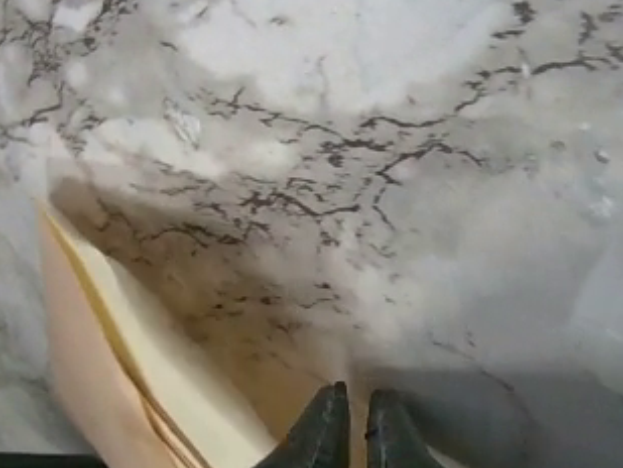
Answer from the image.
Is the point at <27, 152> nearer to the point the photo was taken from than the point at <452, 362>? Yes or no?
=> No.
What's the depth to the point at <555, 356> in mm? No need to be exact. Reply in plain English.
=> Roughly 113 mm from the viewpoint.
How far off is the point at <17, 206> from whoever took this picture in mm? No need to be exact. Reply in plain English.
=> The point at <17, 206> sits about 251 mm away.
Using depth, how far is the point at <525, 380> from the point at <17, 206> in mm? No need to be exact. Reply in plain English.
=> About 182 mm, straight-line.
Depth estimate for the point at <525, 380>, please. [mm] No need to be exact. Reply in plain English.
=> About 120 mm from the camera.
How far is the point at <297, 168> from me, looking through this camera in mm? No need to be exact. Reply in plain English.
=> Its depth is about 141 mm.
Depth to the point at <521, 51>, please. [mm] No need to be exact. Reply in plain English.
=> About 99 mm.
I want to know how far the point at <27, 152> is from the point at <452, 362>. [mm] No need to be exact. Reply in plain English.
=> Close to 146 mm.
